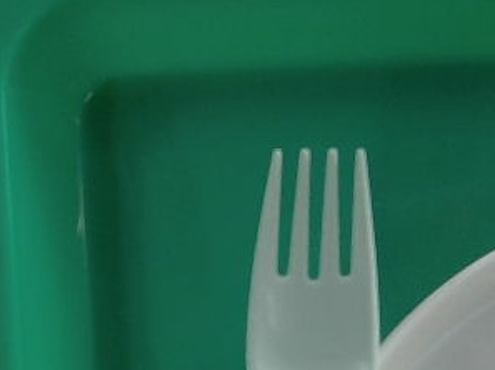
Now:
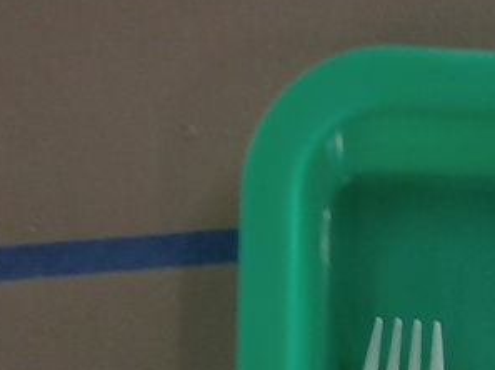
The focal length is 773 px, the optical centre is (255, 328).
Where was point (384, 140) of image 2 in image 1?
[119, 34]
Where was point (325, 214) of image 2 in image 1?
[77, 127]
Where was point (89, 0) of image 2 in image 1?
out of view
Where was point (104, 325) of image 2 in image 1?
out of view
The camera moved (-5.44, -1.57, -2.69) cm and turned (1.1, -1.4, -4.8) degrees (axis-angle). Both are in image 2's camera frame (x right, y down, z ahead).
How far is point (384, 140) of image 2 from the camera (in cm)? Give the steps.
In image 1: (119, 34)
Lens distortion: small
Without the rotation = (119, 34) rotated by (-1.1, 1.4, 4.8) degrees = (163, 42)
Shift in x = 163 − 384 = -221 px
Pixels from centre = 163 − 255 = -92 px
Depth = (focal length × move right − pixels from centre × move ahead) ÷ shift = (773 × (-5.44) − (-92) × (-2.69)) ÷ (-221) = (-4205.12 − 247.48) ÷ (-221) = -4452.6 ÷ (-221) = 20.1 cm
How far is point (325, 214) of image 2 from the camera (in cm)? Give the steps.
In image 1: (77, 127)
Lens distortion: small
Without the rotation = (77, 127) rotated by (-1.1, 1.4, 4.8) degrees = (114, 130)
Shift in x = 114 − 325 = -211 px
Pixels from centre = 114 − 255 = -141 px
Depth = (focal length × move right − pixels from centre × move ahead) ÷ shift = (773 × (-5.44) − (-141) × (-2.69)) ÷ (-211) = (-4205.12 − 379.29) ÷ (-211) = -4584.41 ÷ (-211) = 21.7 cm
